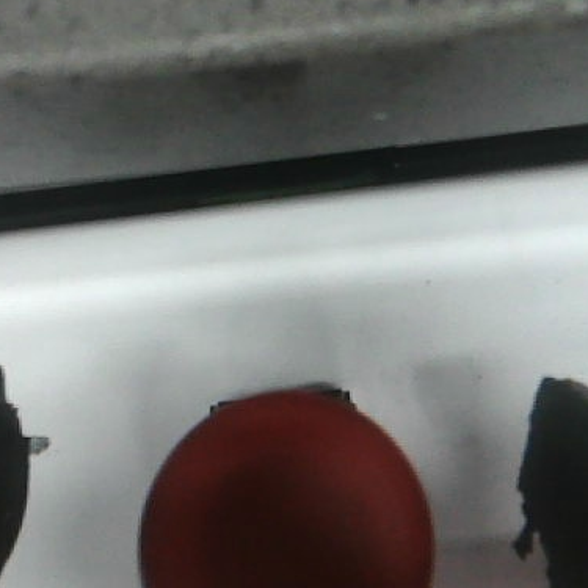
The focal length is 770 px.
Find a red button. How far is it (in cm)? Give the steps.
Position in the image: (287, 533)
Opposite edges: (141, 527), (431, 527)
Size in pixels = 431 - 141 = 290 px
True size ≈ 3.9 cm
Distance from the camera = focal length * true size / size in pixels = 770 * 3.9 / 290 = 10.4 cm
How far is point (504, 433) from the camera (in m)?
0.176
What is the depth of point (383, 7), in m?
0.093
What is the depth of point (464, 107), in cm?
11.8
